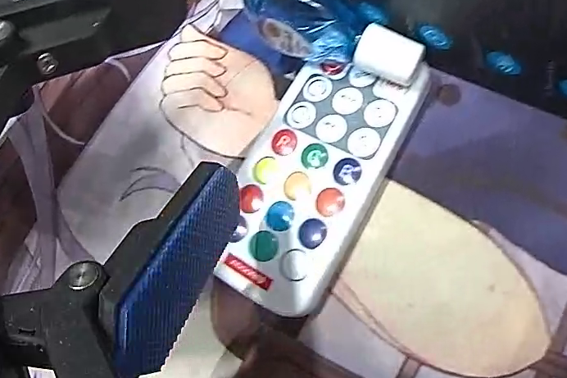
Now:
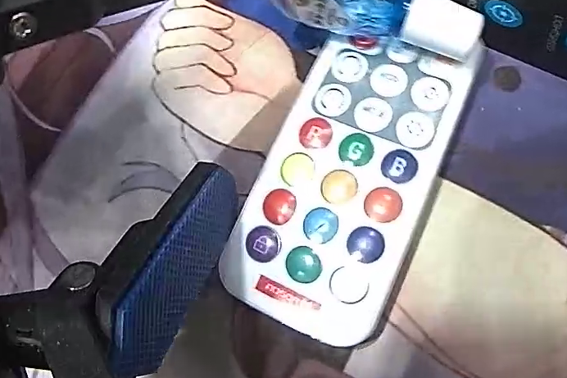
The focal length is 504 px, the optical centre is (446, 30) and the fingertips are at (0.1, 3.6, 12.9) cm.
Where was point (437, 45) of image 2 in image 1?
[382, 72]
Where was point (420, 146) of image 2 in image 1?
[366, 155]
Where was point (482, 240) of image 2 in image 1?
[419, 232]
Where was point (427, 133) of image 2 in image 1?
[373, 145]
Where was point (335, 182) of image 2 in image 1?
[295, 182]
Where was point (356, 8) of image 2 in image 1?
[317, 40]
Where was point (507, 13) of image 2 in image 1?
[438, 37]
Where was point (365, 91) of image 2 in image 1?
[327, 109]
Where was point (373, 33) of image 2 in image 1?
[337, 60]
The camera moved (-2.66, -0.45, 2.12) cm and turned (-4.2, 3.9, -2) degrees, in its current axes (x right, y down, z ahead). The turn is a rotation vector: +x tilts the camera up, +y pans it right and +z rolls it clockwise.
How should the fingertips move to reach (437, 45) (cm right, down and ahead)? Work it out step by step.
In image 1: (382, 72)
Lens distortion: small
Without the rotation = (382, 72) rotated by (4.2, -3.9, 2) degrees = (346, 32)
Shift in x = 346 - 437 = -91 px
Pixels from centre = 346 - 446 = -100 px
Depth = (focal length · move right - pixels from centre · move ahead) / shift = (504 · (-2.66) - (-100) · 2.12) / (-91) = (-1340.64 - (-212)) / (-91) = -1128.64 / (-91) = 12.4 cm
Right of the camera = (x - centre x) · depth / focal length = (437 - 446) · 12.4 / 504 = -0.2 cm
Down from the camera = (y - centre y) · depth / focal length = (45 - 30) · 12.4 / 504 = 0.4 cm
Offset = (right, down, depth) - fingertips = (-0.2, 0.4, 12.4) - (0.1, 3.6, 12.9) = (-0.3, -3.2, -0.5) cm
Is that point where the fingertips would close? no
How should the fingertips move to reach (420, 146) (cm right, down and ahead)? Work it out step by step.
In image 1: (366, 155)
Lens distortion: small
Without the rotation = (366, 155) rotated by (4.2, -3.9, 2) degrees = (328, 114)
Shift in x = 328 - 420 = -92 px
Pixels from centre = 328 - 446 = -118 px
Depth = (focal length · move right - pixels from centre · move ahead) / shift = (504 · (-2.66) - (-118) · 2.12) / (-92) = (-1340.64 - (-250.16)) / (-92) = -1090.48 / (-92) = 11.9 cm
Right of the camera = (x - centre x) · depth / focal length = (420 - 446) · 11.9 / 504 = -0.6 cm
Down from the camera = (y - centre y) · depth / focal length = (146 - 30) · 11.9 / 504 = 2.7 cm
Offset = (right, down, depth) - fingertips = (-0.6, 2.7, 11.9) - (0.1, 3.6, 12.9) = (-0.7, -0.9, -1.0) cm
Is that point where the fingertips would close? maybe
